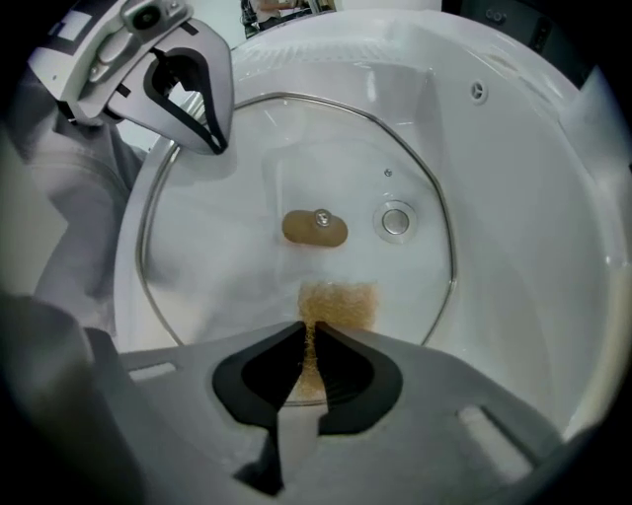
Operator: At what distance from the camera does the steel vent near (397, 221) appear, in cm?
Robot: About 18.3cm.
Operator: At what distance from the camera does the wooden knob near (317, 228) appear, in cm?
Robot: About 14.0cm.
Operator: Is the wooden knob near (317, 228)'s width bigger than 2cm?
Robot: Yep.
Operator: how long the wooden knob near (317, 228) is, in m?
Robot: About 0.070m.
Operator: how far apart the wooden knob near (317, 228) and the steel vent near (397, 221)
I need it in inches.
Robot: About 4.6in.
